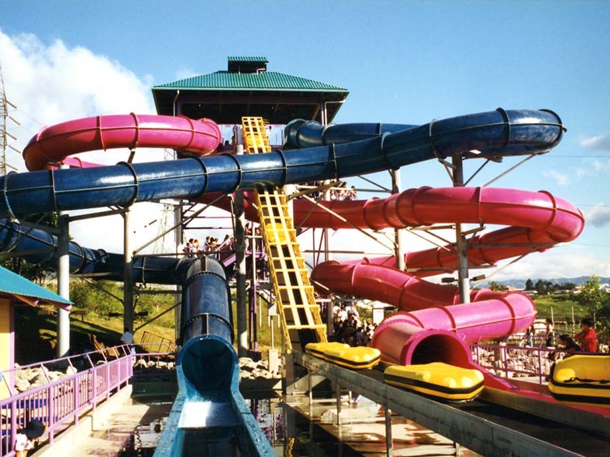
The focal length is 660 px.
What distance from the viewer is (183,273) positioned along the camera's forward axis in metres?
18.8

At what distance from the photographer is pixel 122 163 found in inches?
566

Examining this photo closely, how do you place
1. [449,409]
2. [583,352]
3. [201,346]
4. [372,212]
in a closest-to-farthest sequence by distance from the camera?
[449,409]
[583,352]
[201,346]
[372,212]

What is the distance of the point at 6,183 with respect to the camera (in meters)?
13.5

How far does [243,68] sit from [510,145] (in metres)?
16.1

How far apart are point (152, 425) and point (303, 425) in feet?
8.16

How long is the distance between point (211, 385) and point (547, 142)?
30.3ft

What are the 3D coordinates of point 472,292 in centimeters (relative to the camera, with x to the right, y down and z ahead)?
(427, 163, 1676)

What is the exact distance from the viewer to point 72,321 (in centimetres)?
2753

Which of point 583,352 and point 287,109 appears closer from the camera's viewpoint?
point 583,352

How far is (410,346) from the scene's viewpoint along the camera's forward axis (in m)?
9.18

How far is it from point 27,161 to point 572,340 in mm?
13804

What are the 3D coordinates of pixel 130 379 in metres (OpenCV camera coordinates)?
(-3.94, 3.43, 14.95)

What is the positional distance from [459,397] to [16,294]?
607 cm

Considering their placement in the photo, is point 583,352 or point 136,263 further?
point 136,263

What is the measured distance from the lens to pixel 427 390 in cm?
691

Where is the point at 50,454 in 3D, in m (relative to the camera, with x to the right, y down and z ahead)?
(-2.96, 2.62, 7.67)

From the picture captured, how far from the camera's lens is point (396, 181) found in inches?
737

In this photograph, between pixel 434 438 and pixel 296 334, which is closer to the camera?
pixel 434 438

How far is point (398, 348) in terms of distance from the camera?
32.9 ft

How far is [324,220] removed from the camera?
774 inches

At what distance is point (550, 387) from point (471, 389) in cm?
85

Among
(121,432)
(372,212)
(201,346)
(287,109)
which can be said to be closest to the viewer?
(121,432)
